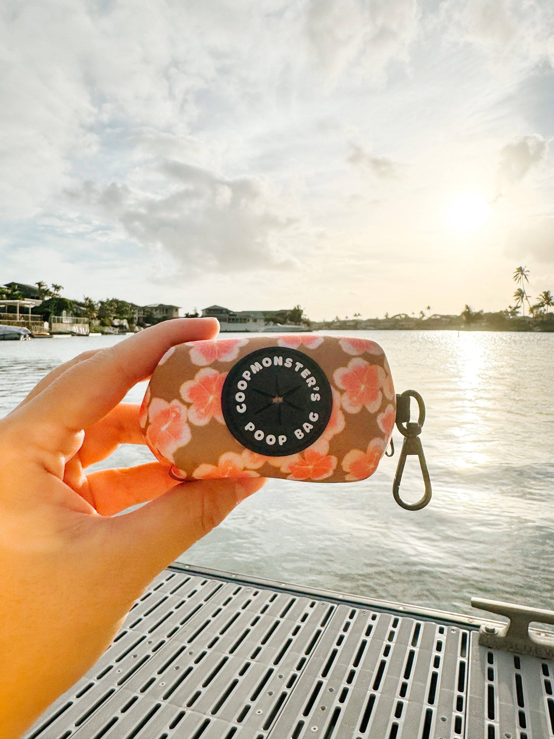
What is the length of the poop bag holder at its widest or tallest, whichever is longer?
Approximately 4 in.
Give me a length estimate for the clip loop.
Approximately 2 in.
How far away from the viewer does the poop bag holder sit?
Approximately 9 in.
